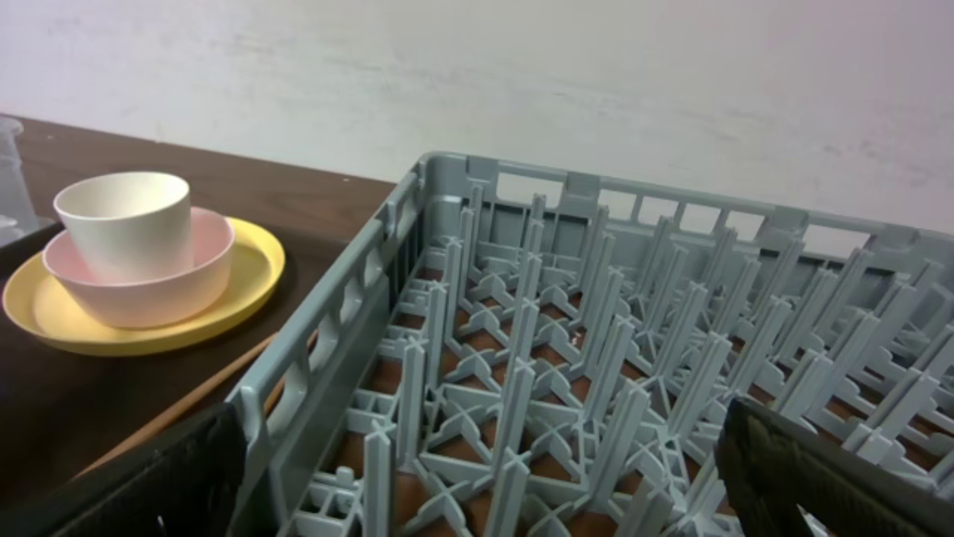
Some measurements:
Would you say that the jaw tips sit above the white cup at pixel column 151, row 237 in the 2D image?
no
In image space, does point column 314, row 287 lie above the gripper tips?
yes
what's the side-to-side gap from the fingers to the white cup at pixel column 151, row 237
8.2 in left
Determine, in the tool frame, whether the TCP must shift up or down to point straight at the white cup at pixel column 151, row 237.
down
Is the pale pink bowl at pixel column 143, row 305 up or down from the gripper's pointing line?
down
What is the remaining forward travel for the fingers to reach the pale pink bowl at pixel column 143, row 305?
about 8.2 in
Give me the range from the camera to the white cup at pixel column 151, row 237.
about 12.2 in
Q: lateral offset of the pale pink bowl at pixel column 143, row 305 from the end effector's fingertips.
8.7 in left
